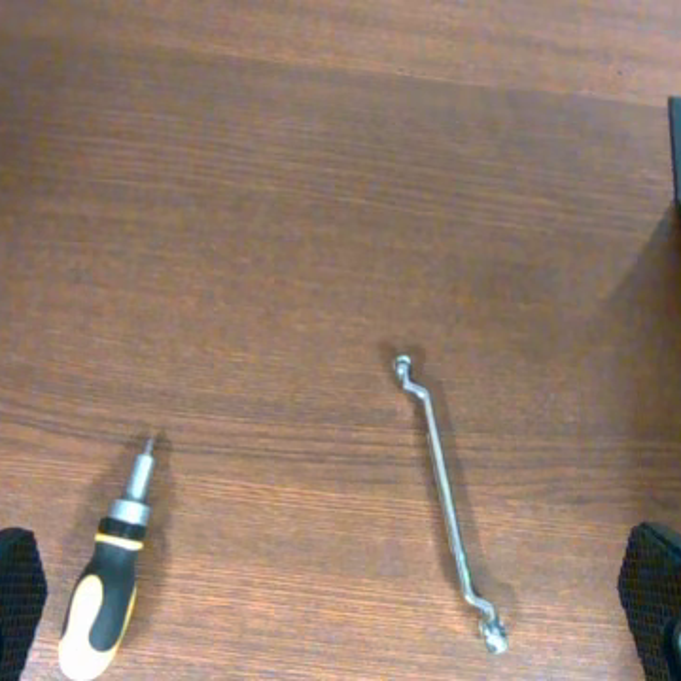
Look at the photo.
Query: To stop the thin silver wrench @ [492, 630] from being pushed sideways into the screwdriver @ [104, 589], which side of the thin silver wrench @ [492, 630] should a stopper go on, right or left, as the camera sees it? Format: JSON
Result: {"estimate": "left"}
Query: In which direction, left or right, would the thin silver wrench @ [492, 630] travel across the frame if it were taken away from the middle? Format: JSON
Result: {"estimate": "right"}
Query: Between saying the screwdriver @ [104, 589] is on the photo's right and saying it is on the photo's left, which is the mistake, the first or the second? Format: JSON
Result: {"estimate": "the first"}
